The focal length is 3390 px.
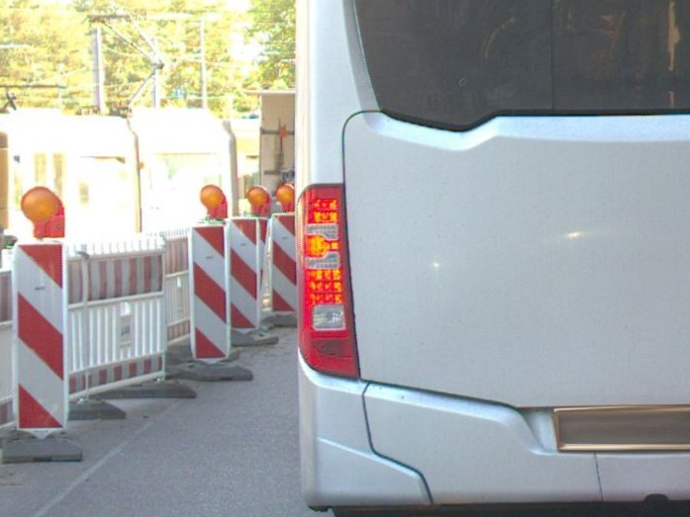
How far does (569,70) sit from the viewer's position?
11.6 meters

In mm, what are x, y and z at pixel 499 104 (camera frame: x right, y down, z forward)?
(527, -526, 11611)

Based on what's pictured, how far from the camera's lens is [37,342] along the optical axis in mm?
18698

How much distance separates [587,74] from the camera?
11.5 meters

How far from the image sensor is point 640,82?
11536mm

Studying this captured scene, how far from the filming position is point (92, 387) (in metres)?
18.7

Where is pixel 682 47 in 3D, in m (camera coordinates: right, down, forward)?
(1.15, -0.71, 11.52)

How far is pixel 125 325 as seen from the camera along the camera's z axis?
72.5 feet

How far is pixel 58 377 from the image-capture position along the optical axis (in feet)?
61.4

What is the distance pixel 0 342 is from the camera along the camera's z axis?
18342mm

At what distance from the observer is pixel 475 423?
11578mm
